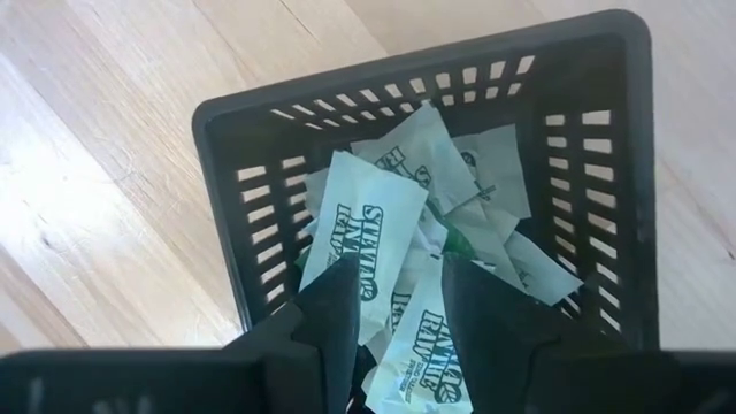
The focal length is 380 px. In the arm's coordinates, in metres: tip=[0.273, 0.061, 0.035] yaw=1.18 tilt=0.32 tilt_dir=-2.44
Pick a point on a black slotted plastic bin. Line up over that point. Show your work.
Black slotted plastic bin: pixel (259, 150)
Where the gripper would land: (406, 261)
Offset right in the picture: about -0.050 m
Offset up in the picture: about 0.034 m
Picture right, in the arm's axes = (cos(yaw), sin(yaw)) = (cos(1.18), sin(1.18)) = (0.381, 0.925)
Picture up, in the arm's axes = (-sin(yaw), cos(yaw)) = (-0.925, 0.381)
Move = offset right * picture right + offset up * picture up = -0.050 * (0.381, 0.925) + 0.034 * (-0.925, 0.381) = (-0.051, -0.033) m
New position = tip + move = (0.273, 0.061) + (-0.051, -0.033) = (0.222, 0.028) m
Length of the move = sqrt((-0.051)^2 + (-0.033)^2) = 0.061 m
Already lined up (within 0.02 m)? 0.061 >= 0.02, so no
